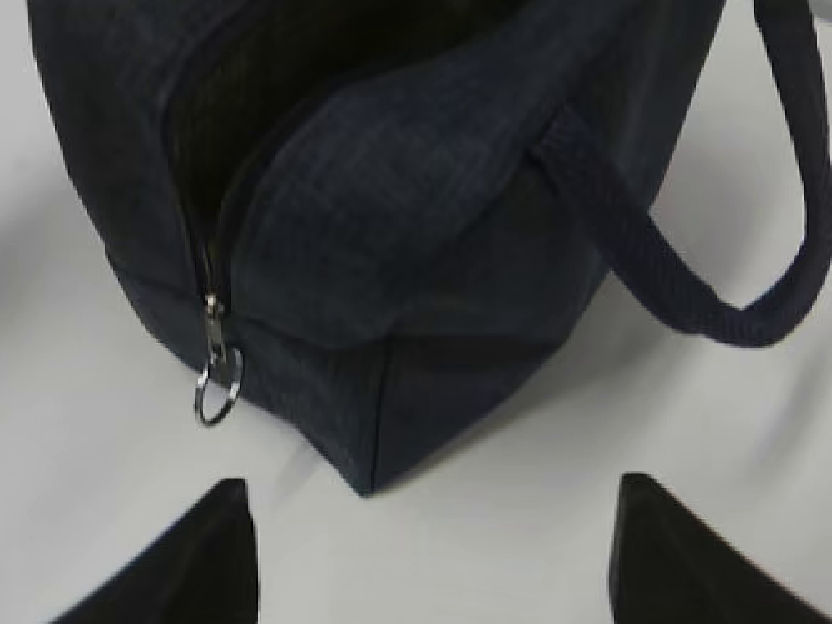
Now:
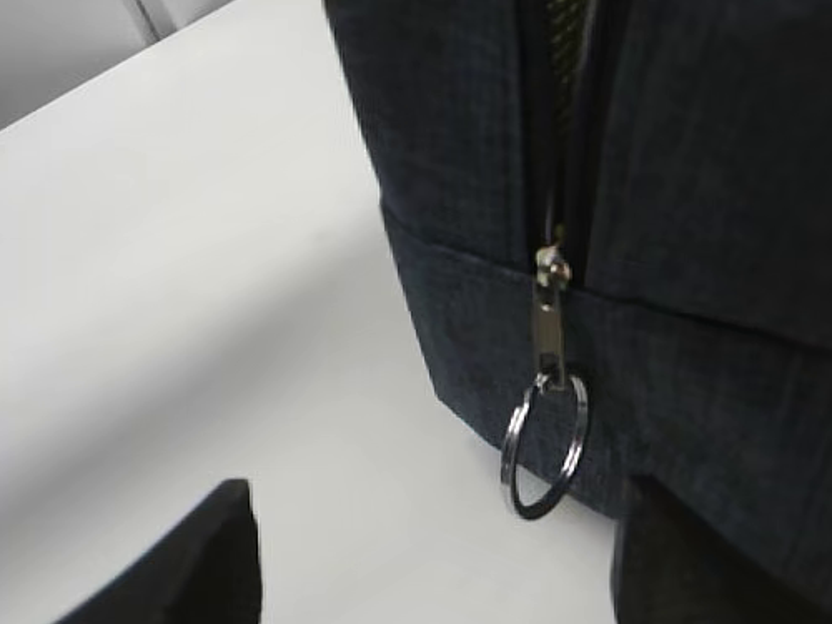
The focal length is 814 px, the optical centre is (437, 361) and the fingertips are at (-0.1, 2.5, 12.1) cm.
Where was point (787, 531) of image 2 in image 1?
[341, 419]
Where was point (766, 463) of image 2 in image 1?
[326, 391]
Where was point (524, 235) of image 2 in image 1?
[196, 284]
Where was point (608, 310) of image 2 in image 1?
[245, 323]
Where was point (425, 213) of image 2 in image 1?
[134, 264]
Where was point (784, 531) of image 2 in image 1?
[339, 419]
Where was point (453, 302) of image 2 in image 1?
[156, 305]
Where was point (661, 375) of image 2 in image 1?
[275, 353]
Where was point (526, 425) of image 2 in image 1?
[207, 381]
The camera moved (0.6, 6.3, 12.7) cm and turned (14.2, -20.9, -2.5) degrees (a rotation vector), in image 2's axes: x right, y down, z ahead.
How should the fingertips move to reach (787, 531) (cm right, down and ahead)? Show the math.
In image 1: (341, 419)
Lens distortion: small
Without the rotation = (341, 419) rotated by (-14.2, 20.9, 2.5) degrees = (639, 638)
Disparity in x = 639 − 787 = -148 px
Pixels from centre = 639 − 437 = 202 px
Depth = (focal length × move right − pixels from centre × move ahead) / disparity = (814 × 0.6 − 202 × 12.7) / (-148) = (488.4 − 2565.4) / (-148) = -2077 / (-148) = 14.0 cm
Right of the camera = (x − centre x) × depth / focal length = (787 − 437) × 14.0 / 814 = 6.0 cm
Down from the camera = (y − centre y) × depth / focal length = (531 − 361) × 14.0 / 814 = 2.9 cm
From the fingertips = (right, down, depth) − fingertips = (6.0, 2.9, 14.0) − (-0.1, 2.5, 12.1) = (6.1, 0.4, 1.9) cm
Would closing now pinch that exact spot? no
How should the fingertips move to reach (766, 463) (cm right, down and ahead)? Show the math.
In image 1: (326, 391)
Lens distortion: small
Without the rotation = (326, 391) rotated by (-14.2, 20.9, 2.5) degrees = (624, 605)
Disparity in x = 624 − 766 = -142 px
Pixels from centre = 624 − 437 = 187 px
Depth = (focal length × move right − pixels from centre × move ahead) / disparity = (814 × 0.6 − 187 × 12.7) / (-142) = (488.4 − 2374.9) / (-142) = -1886.5 / (-142) = 13.3 cm
Right of the camera = (x − centre x) × depth / focal length = (766 − 437) × 13.3 / 814 = 5.4 cm
Down from the camera = (y − centre y) × depth / focal length = (463 − 361) × 13.3 / 814 = 1.7 cm
From the fingertips = (right, down, depth) − fingertips = (5.4, 1.7, 13.3) − (-0.1, 2.5, 12.1) = (5.5, -0.8, 1.2) cm
Would closing now pinch that exact spot? no
